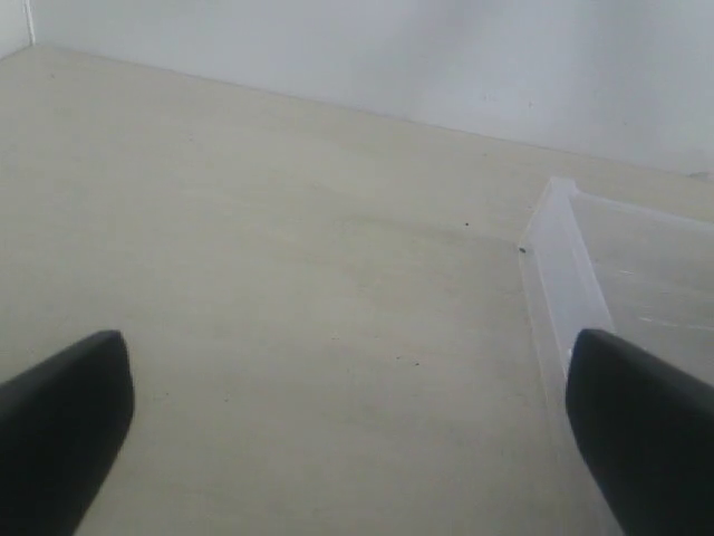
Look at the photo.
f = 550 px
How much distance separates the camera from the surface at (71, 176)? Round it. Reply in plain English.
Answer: The depth at the surface at (71, 176) is 45cm.
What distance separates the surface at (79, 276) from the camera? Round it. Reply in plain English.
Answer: Relative to the camera, the surface at (79, 276) sits at a depth of 37cm.
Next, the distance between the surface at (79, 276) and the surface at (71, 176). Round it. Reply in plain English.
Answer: Measured point to point, the surface at (79, 276) and the surface at (71, 176) are 13cm apart.
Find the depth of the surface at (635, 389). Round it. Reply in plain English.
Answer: The surface at (635, 389) is at a depth of 10cm.
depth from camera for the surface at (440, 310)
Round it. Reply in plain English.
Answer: Along the camera's viewing axis, the surface at (440, 310) is 40cm out.
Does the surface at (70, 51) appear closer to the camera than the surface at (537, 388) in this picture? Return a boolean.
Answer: False
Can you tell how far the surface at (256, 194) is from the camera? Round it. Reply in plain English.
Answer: From where the picture was taken, the surface at (256, 194) is about 48cm away.
